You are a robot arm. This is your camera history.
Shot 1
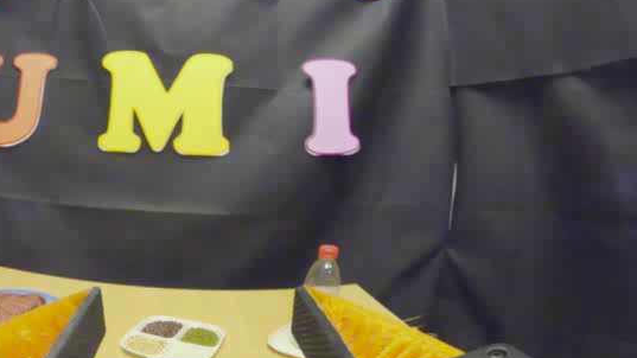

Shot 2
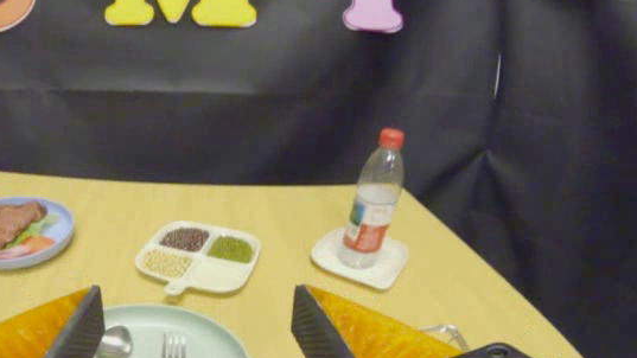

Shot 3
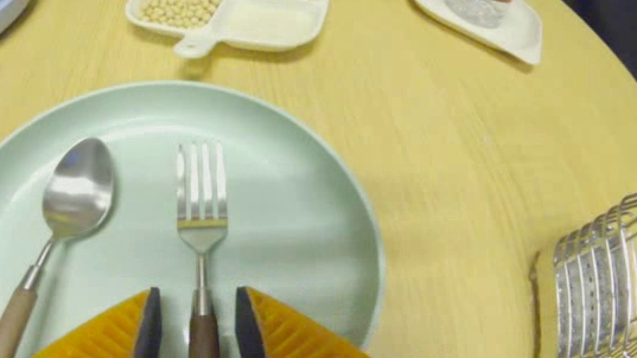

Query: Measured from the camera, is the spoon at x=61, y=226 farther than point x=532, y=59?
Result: No
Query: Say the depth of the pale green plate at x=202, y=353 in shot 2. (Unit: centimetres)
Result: Roughly 34.5 centimeters
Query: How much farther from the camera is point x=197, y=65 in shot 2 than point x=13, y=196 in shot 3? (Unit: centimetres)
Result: 63.8 centimeters
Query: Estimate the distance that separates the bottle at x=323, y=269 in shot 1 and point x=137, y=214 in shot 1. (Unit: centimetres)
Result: Roughly 55.7 centimeters
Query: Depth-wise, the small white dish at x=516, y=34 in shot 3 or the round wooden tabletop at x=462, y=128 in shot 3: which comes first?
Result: The round wooden tabletop
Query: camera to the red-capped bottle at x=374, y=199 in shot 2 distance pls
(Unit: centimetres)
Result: Roughly 51.5 centimeters
